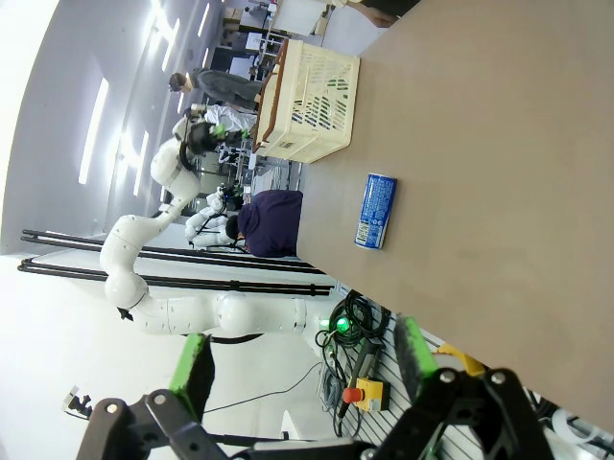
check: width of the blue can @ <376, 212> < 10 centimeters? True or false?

true

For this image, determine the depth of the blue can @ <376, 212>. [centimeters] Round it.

59 centimeters

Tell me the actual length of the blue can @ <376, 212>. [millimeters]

132 millimeters

